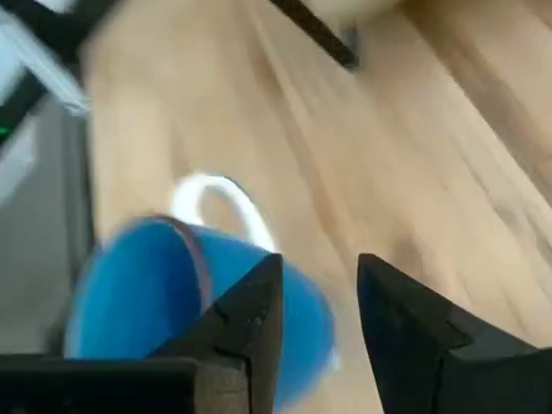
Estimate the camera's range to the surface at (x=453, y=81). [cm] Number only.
20.2
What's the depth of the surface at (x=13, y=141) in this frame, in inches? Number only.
24.6
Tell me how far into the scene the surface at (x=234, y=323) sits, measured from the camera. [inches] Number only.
2.7
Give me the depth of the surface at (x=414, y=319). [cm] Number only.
6.9
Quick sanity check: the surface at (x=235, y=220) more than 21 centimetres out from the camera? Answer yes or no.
Yes.
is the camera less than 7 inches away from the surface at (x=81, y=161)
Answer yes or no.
No.
